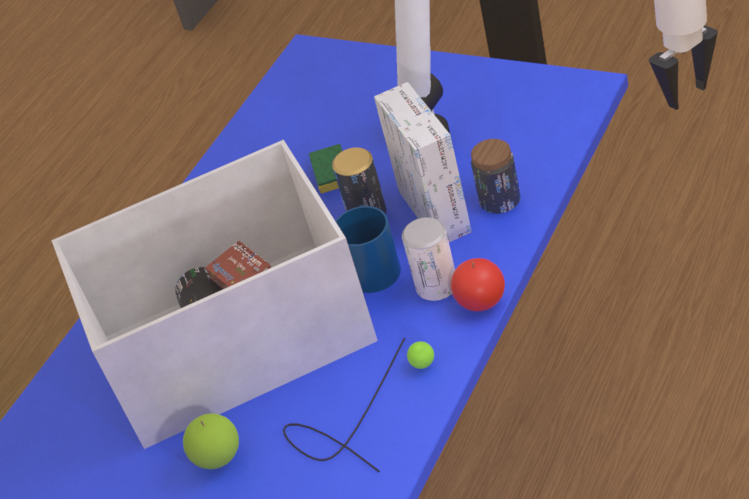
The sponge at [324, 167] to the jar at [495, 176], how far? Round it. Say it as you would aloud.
Thirty-four centimetres.

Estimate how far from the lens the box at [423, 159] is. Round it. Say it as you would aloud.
Two hundred five centimetres.

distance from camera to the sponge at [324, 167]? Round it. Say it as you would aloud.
Two hundred thirty-four centimetres.

